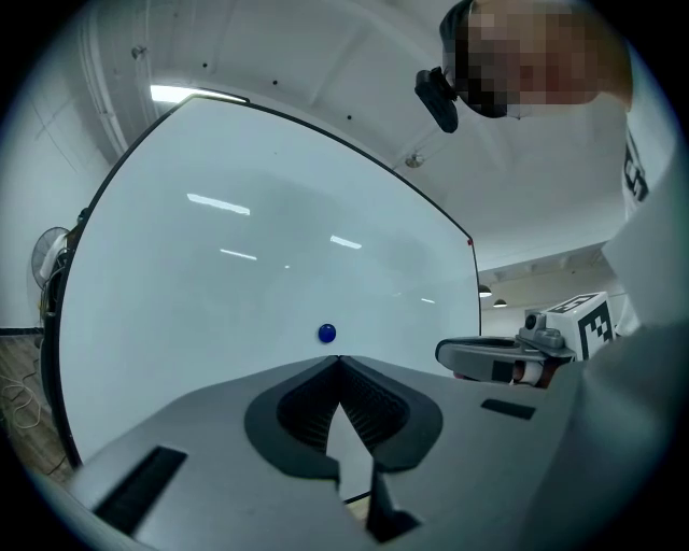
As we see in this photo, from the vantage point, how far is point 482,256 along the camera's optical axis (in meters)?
1.958

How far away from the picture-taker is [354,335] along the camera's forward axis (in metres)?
0.270

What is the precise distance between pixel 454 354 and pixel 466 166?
2.932 meters

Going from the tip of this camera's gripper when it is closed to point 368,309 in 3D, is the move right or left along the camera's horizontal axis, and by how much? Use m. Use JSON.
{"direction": "right", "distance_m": 0.038}

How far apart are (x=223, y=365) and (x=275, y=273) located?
146 mm

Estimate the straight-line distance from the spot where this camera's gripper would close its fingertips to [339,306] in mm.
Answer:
158

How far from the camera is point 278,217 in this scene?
9.60 inches

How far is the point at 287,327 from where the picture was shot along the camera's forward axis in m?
0.221

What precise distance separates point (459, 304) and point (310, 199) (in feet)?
1.796

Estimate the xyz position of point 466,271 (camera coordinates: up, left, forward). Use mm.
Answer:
(15, -490, 559)

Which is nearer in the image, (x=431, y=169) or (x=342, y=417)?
(x=342, y=417)

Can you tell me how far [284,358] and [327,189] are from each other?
1.016 ft

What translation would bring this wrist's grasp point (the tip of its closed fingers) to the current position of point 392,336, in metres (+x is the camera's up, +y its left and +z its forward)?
(-0.070, -0.090, 0.200)

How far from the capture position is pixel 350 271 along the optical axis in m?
0.290

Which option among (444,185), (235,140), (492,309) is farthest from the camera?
(492,309)

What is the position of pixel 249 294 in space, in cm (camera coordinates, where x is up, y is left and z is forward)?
(-2.6, 13.0, 20.4)

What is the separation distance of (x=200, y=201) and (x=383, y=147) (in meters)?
2.498

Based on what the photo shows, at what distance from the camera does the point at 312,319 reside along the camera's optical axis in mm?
241

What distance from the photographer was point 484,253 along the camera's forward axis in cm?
193.5

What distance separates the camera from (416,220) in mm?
433

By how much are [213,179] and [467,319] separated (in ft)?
2.608

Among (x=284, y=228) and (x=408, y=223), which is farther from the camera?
(x=408, y=223)

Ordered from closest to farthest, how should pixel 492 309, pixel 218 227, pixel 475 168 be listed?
pixel 218 227
pixel 475 168
pixel 492 309

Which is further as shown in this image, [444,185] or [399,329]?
[444,185]

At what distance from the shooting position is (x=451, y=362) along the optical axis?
12.7cm

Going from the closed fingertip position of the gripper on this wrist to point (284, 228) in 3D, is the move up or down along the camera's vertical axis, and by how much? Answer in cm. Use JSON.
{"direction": "up", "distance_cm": 12.9}

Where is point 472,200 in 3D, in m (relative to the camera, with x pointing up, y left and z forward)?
(1.250, -2.135, 2.153)
